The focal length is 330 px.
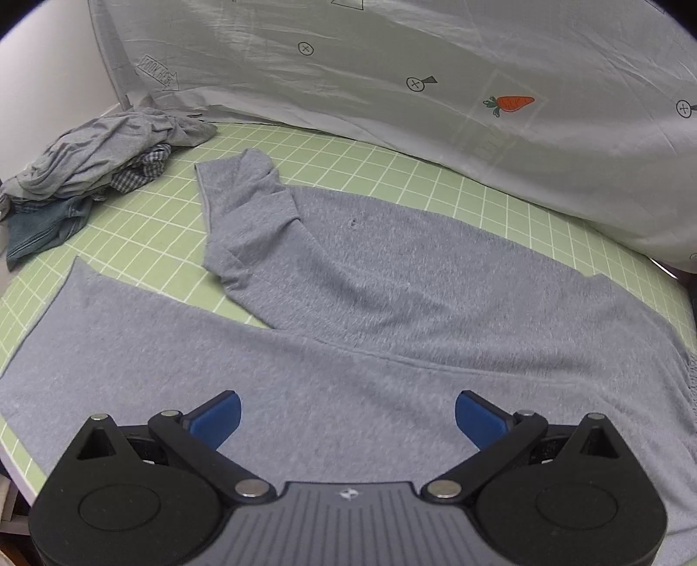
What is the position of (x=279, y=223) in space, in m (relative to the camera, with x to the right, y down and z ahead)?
(-0.071, -0.098, 0.326)

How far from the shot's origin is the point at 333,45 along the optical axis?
14.22 inches

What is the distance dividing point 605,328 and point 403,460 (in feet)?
1.000

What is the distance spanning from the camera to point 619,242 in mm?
404

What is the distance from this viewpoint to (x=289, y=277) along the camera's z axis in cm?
32.0

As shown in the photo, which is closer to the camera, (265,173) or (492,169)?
(265,173)

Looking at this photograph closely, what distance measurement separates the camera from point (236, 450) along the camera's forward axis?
8.90 inches

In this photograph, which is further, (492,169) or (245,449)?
(492,169)

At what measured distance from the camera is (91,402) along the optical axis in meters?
0.231

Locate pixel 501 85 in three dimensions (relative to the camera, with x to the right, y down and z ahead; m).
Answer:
(0.201, -0.304, 0.309)

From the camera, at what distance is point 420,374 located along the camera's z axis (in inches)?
10.43

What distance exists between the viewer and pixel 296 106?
487mm

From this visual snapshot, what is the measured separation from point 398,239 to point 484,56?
0.908 feet

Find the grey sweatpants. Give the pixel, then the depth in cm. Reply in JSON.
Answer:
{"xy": [370, 314], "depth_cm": 29.5}

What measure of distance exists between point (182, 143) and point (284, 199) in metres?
0.289

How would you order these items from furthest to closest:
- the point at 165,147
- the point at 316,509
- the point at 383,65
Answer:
1. the point at 165,147
2. the point at 383,65
3. the point at 316,509

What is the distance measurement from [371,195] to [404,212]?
5.5 cm

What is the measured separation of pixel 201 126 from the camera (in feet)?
1.532
